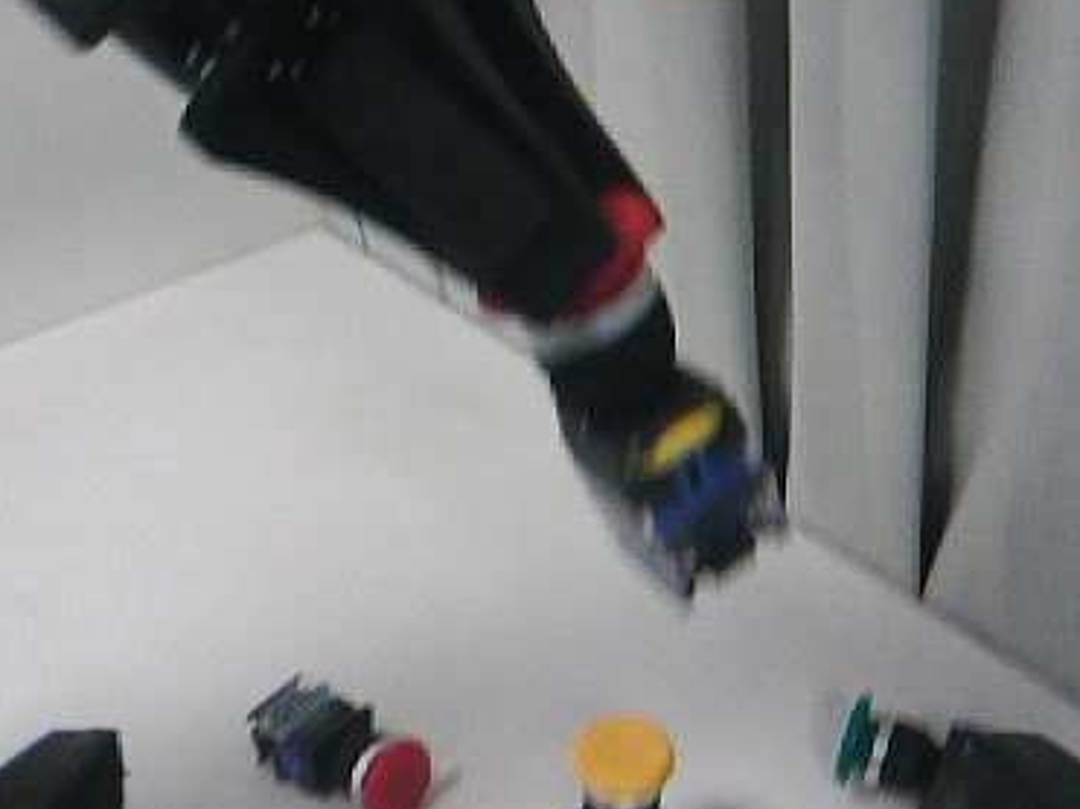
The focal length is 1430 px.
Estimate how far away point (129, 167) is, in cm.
91.6
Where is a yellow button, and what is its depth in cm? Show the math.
Location: (624, 755)
Opposite edges: (574, 759), (673, 759)
Apparent span = 673 - 574 = 99 px
True span ≈ 3.6 cm
Depth = focal length * true span / apparent span = 1430 * 3.6 / 99 = 52.0 cm
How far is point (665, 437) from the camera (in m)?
0.297
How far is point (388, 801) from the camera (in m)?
0.589
